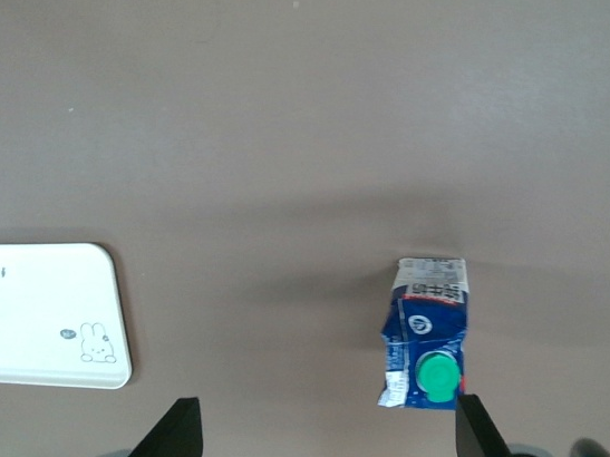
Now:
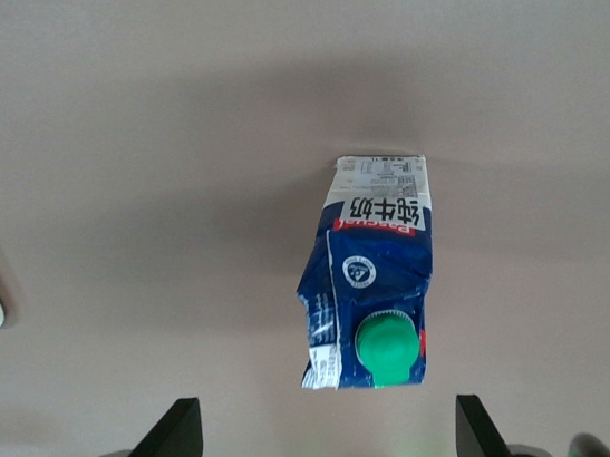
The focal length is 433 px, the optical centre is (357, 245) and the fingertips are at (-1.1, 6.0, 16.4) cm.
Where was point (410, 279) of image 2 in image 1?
[454, 330]
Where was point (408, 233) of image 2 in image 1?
[452, 303]
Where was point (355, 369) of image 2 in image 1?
[416, 389]
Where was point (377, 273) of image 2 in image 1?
[432, 326]
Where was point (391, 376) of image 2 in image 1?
[440, 395]
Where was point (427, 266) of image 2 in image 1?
[464, 323]
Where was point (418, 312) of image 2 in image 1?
[459, 352]
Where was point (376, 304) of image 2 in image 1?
[431, 343]
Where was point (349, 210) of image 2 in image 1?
[411, 289]
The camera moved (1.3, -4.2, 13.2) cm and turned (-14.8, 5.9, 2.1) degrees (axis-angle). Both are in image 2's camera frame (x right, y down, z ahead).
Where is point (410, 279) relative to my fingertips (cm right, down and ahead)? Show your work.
Match in image 1: (454, 330)
Lens distortion: small
With the camera's turn undone = (454, 330) rotated by (14.8, -5.9, -2.1) degrees = (408, 214)
Shift in y = 214 - 279 = -65 px
Pixels from centre = 214 - 245 = -31 px
Depth = (focal length * move down - pixels from centre * move ahead) / shift = (433 * (-4.2) - (-31) * 13.2) / (-65) = (-1818.6 - (-409.2)) / (-65) = -1409.4 / (-65) = 21.7 cm
Right of the camera = (x - centre x) * depth / focal length = (410 - 357) * 21.7 / 433 = 2.7 cm
Down from the camera = (y - centre y) * depth / focal length = (279 - 245) * 21.7 / 433 = 1.7 cm
From the fingertips = (right, down, depth) - fingertips = (2.7, 1.7, 21.7) - (-1.1, 6.0, 16.4) = (3.8, -4.3, 5.3) cm
Between the fingers? no
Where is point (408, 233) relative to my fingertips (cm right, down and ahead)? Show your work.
Match in image 1: (452, 303)
Lens distortion: small
With the camera's turn undone = (452, 303) rotated by (14.8, -5.9, -2.1) degrees = (406, 188)
Shift in y = 188 - 233 = -45 px
Pixels from centre = 188 - 245 = -57 px
Depth = (focal length * move down - pixels from centre * move ahead) / shift = (433 * (-4.2) - (-57) * 13.2) / (-45) = (-1818.6 - (-752.4)) / (-45) = -1066.2 / (-45) = 23.7 cm
Right of the camera = (x - centre x) * depth / focal length = (408 - 357) * 23.7 / 433 = 2.8 cm
Down from the camera = (y - centre y) * depth / focal length = (233 - 245) * 23.7 / 433 = -0.7 cm
From the fingertips = (right, down, depth) - fingertips = (2.8, -0.7, 23.7) - (-1.1, 6.0, 16.4) = (3.9, -6.7, 7.3) cm
Between the fingers? no
